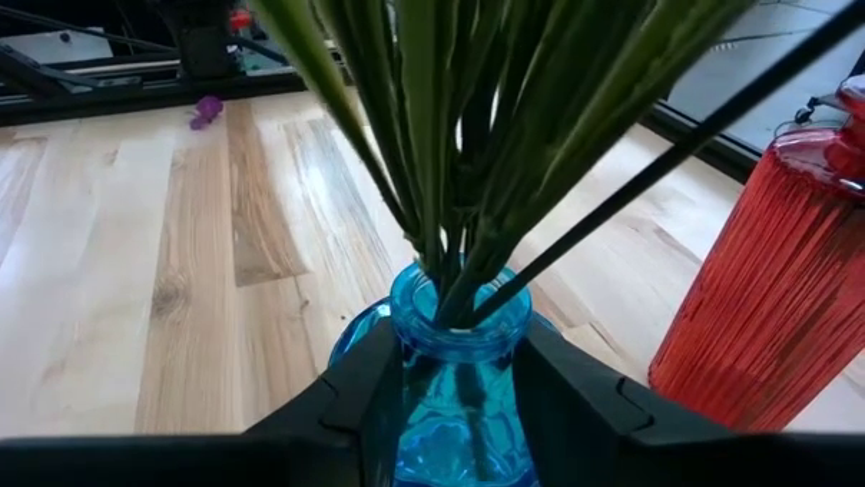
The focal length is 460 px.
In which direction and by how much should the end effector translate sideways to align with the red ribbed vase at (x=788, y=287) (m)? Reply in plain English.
The off-center distance of the red ribbed vase at (x=788, y=287) from the gripper centerline is 0.104 meters right.
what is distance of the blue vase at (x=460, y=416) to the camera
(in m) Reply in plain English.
From where the picture was taken, the blue vase at (x=460, y=416) is about 0.097 meters away.
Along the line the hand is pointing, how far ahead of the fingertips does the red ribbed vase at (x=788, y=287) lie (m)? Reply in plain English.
Along the tool axis, the red ribbed vase at (x=788, y=287) sits beyond the tool tip by 0.033 meters.
